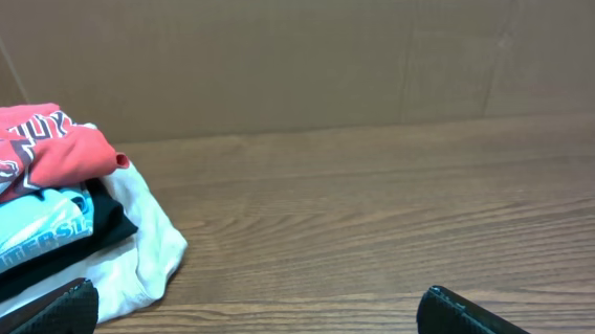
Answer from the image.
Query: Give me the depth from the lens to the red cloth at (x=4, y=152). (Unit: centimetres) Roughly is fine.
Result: About 26 cm.
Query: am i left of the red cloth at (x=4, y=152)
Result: no
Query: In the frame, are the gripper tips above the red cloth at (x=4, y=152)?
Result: No.
